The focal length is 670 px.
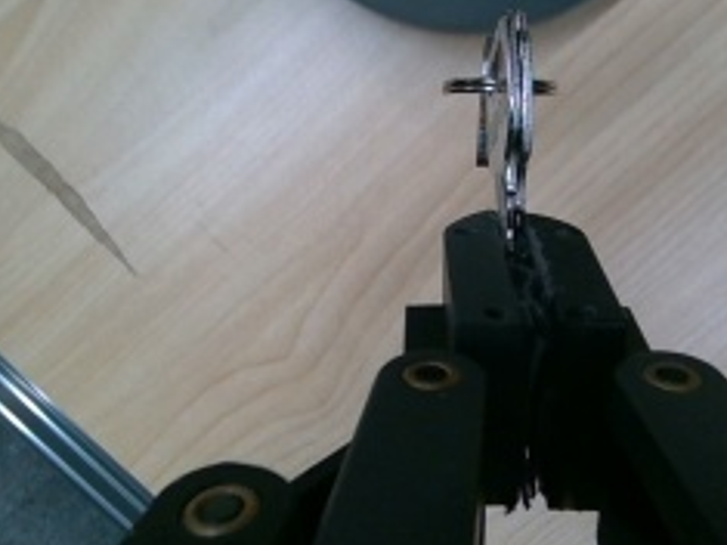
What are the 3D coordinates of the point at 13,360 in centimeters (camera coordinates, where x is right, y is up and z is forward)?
(-14.4, -3.7, 29.7)

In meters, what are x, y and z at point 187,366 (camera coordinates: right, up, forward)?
(-0.071, -0.038, 0.284)

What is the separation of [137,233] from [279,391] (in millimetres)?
84

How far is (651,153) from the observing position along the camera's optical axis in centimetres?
23.3

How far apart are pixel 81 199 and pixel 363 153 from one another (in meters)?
0.112

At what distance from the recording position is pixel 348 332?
0.883 ft

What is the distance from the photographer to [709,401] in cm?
6.7

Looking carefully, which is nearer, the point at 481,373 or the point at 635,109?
the point at 481,373

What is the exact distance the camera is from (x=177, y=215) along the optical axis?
268mm

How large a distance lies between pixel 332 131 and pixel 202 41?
0.056 meters

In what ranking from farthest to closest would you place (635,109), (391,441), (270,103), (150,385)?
(150,385) → (270,103) → (635,109) → (391,441)

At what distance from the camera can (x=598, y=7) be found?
223 mm

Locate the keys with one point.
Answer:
(505, 122)

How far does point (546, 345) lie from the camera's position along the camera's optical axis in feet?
0.277

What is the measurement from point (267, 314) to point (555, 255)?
18.8 centimetres

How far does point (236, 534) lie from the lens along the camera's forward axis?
0.059m

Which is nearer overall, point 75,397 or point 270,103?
point 270,103

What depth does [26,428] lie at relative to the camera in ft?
3.438
